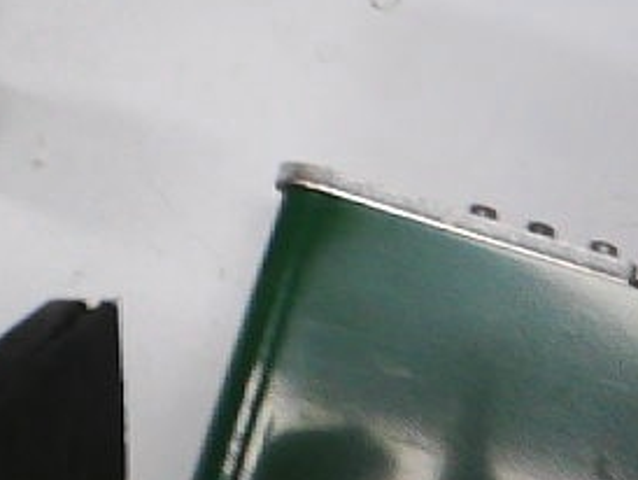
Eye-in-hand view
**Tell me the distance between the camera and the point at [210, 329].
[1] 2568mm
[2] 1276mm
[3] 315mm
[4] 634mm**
3

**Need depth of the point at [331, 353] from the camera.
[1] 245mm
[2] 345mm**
1

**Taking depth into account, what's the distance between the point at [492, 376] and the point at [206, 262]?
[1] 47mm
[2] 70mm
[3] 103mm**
3

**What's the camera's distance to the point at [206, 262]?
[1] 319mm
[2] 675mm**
1

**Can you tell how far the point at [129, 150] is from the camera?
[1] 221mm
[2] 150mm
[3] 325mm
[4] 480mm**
3

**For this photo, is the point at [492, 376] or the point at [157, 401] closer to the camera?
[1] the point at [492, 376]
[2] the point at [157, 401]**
1

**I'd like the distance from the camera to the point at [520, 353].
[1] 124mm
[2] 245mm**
2

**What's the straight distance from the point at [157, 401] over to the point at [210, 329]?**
23mm.

